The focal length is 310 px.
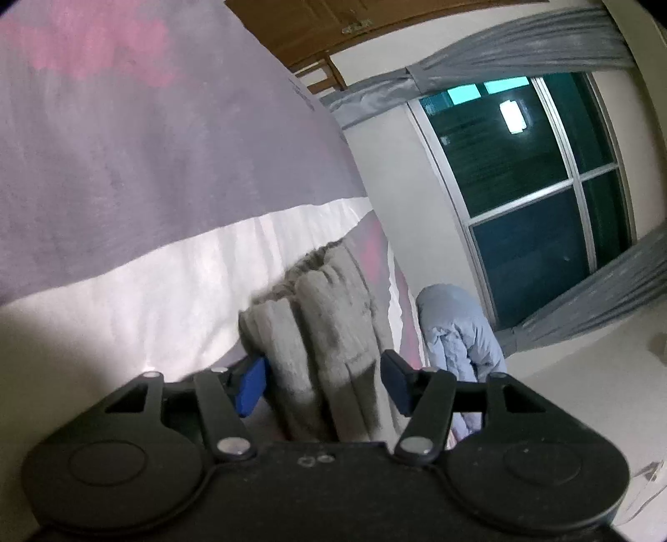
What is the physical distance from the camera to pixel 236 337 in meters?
0.12

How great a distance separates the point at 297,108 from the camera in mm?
450

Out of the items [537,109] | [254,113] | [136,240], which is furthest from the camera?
[537,109]

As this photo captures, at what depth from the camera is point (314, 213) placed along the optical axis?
31.2 cm

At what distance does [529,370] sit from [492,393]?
234.8 cm

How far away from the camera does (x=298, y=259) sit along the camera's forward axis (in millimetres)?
220

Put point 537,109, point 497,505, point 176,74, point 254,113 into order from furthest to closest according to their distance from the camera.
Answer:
point 537,109, point 254,113, point 176,74, point 497,505

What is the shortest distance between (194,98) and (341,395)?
6.95 inches

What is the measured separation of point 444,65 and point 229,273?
66.78 inches

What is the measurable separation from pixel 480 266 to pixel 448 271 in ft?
0.71

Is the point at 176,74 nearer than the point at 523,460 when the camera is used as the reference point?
No

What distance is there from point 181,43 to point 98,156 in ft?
0.47

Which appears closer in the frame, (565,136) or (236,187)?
(236,187)

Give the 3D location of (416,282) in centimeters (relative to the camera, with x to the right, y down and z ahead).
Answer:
(53.1, -1.3, 177.9)

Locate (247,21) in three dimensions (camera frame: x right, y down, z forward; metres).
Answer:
(-0.456, -1.543, 1.296)

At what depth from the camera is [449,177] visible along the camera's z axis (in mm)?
1568

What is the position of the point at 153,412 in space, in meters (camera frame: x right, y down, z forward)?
(-0.043, 0.032, 0.064)

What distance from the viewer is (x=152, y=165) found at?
0.324 ft

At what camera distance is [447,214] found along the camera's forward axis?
1.63 metres

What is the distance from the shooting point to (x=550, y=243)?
1.60m

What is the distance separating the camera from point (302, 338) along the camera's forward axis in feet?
0.46

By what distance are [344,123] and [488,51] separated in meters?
0.92
